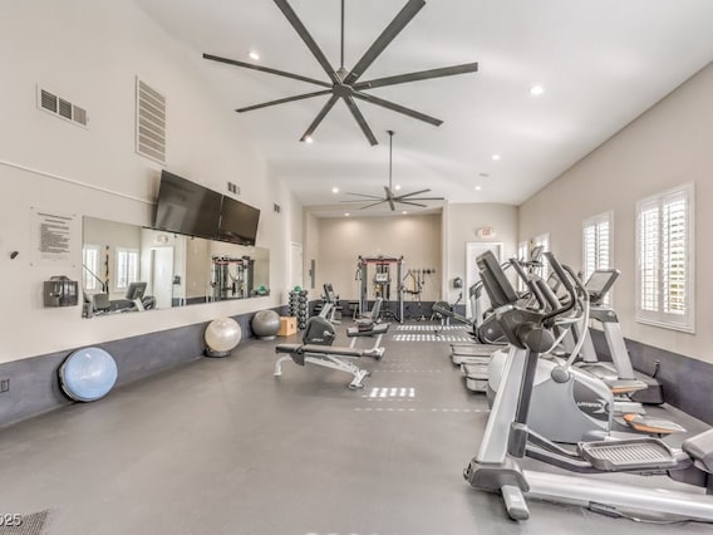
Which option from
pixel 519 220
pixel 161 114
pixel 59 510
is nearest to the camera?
pixel 59 510

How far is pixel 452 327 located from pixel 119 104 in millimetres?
8285

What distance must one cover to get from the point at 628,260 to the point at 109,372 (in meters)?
6.27

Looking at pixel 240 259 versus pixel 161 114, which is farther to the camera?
pixel 240 259

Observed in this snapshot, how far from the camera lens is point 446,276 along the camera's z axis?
10.4 metres

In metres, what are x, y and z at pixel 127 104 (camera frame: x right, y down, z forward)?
(-2.76, -1.96, 4.37)

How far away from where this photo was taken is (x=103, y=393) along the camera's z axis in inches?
148

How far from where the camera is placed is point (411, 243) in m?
11.9

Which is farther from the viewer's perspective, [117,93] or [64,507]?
[117,93]

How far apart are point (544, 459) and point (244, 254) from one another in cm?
626

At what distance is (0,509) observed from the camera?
200 centimetres

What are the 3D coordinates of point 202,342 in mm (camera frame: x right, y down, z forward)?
(-2467, 1197, 5829)

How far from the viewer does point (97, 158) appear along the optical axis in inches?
156

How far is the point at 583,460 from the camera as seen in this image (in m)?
2.17

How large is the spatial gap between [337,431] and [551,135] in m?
4.99

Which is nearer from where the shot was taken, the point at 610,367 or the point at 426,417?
the point at 426,417

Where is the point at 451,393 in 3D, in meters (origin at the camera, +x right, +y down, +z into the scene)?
(1.07, 1.42, 4.14)

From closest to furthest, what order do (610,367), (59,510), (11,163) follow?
1. (59,510)
2. (11,163)
3. (610,367)

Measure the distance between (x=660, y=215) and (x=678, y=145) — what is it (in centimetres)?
73

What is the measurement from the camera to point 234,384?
14.4ft

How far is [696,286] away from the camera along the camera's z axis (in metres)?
3.51

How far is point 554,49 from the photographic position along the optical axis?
139 inches

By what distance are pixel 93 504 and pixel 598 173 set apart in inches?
270
